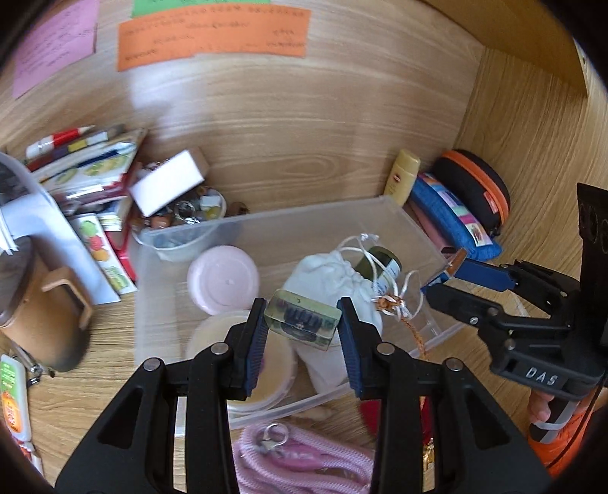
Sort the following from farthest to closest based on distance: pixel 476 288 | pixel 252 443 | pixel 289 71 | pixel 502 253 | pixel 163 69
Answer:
pixel 502 253 > pixel 476 288 > pixel 289 71 > pixel 163 69 > pixel 252 443

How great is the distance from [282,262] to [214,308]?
0.107m

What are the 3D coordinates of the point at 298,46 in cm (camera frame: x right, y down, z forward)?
(-0.6, -21.9, 18.7)

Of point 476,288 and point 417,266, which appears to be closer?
point 417,266

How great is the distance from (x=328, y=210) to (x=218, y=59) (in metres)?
0.202

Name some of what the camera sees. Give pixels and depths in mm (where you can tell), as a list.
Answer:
- brown mug [42, 312]
- small bowl [182, 224]
- pink cord [304, 460]
- cream tub [277, 372]: 123 mm

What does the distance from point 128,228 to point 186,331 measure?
119 mm

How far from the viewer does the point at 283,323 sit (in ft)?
0.339

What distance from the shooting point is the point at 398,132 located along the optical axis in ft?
1.028

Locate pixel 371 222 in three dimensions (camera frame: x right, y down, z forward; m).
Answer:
(0.081, -0.028, 0.268)

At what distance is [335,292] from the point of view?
0.160 m

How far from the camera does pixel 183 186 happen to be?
0.626ft

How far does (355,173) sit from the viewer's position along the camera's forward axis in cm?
34.5

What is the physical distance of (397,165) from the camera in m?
0.324

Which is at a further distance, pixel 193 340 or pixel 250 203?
pixel 250 203

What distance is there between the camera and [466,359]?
0.641 feet

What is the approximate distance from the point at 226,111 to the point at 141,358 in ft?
0.814

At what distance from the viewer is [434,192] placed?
12.20 inches
